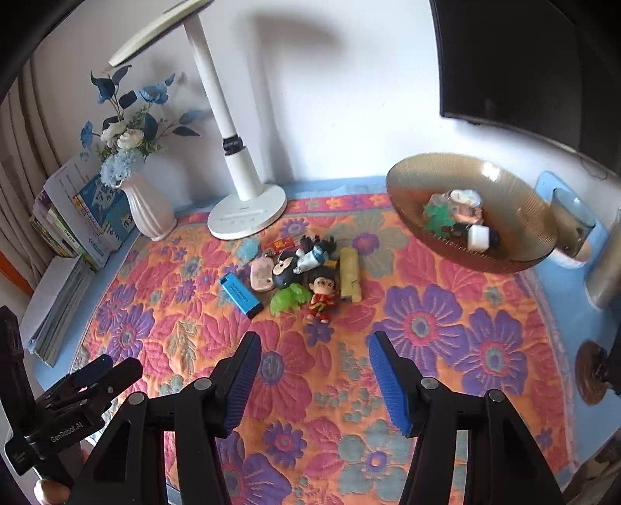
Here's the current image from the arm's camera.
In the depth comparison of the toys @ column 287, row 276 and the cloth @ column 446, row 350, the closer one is the cloth.
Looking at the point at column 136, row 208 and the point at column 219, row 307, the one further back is the point at column 136, row 208.
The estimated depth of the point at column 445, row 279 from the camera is 0.262 m.
